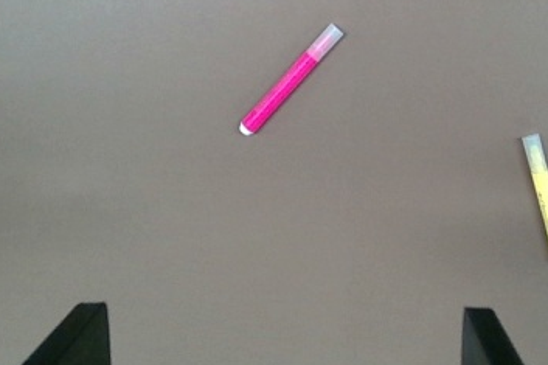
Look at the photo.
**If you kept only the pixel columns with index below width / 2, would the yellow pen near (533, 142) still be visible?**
No.

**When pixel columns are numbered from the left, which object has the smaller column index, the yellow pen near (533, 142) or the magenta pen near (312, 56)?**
The magenta pen.

